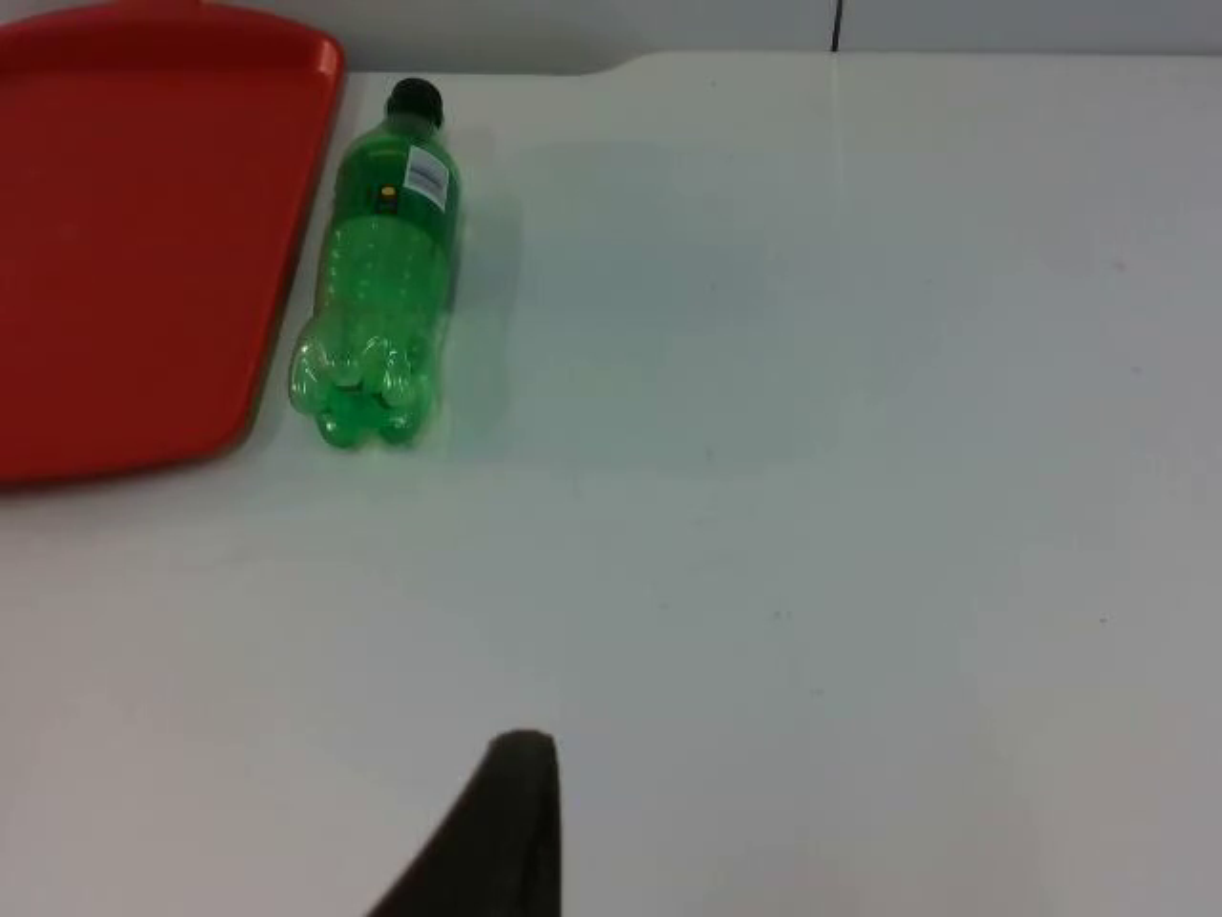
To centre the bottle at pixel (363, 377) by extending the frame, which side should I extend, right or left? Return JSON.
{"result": "left"}
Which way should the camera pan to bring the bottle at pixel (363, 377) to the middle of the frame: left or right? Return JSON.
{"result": "left"}
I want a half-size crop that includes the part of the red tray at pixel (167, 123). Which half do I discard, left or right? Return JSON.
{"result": "right"}
